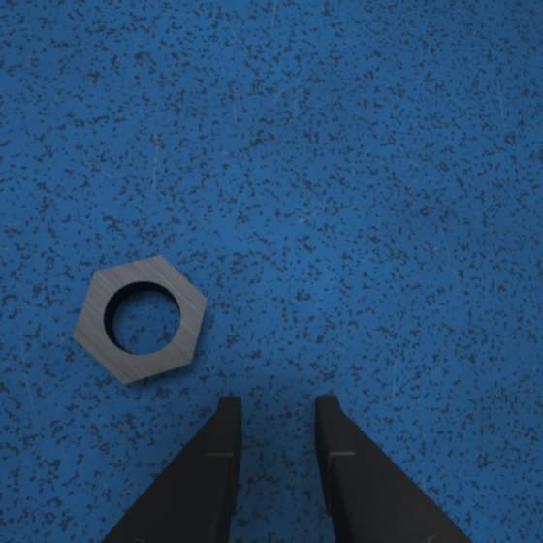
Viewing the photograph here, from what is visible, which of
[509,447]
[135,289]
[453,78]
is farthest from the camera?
[453,78]

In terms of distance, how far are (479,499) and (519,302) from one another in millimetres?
74

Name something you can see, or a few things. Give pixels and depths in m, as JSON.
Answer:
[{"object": "nut", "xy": [111, 298], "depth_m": 0.116}]

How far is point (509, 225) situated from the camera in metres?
0.170

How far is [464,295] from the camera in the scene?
159 millimetres

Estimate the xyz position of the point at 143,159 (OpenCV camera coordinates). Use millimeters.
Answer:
(-44, -38, 143)

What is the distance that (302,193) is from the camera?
0.153 m

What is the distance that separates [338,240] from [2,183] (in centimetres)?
11.3

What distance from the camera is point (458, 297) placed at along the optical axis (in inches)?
6.21

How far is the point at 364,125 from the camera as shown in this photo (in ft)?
0.540

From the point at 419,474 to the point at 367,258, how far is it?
0.076 metres

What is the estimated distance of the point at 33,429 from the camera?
0.120m

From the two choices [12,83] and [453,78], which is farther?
[453,78]

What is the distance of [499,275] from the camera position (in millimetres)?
164

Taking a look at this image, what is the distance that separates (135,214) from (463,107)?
14.3 centimetres

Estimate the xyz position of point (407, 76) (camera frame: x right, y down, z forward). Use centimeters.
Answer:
(5.7, -8.2, 17.4)

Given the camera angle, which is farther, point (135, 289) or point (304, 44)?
point (304, 44)

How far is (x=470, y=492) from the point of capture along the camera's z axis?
0.143 m
